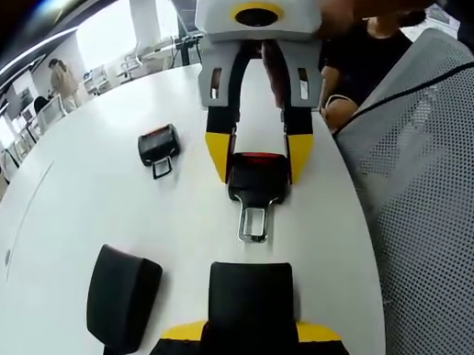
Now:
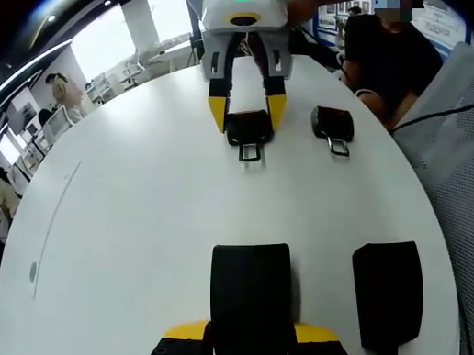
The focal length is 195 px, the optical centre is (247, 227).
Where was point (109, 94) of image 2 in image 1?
[106, 87]
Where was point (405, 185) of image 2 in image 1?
[328, 198]
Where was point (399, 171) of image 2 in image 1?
[325, 180]
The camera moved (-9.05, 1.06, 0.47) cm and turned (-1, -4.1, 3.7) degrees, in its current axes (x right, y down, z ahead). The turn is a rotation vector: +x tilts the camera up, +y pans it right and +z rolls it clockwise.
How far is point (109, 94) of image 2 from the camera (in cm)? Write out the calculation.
In image 1: (106, 87)
Lens distortion: too large to triangulate
Estimated depth ≈ 237.0 cm
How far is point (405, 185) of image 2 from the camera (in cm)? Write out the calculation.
In image 1: (328, 198)
Lens distortion: too large to triangulate
Estimated depth ≈ 16.3 cm
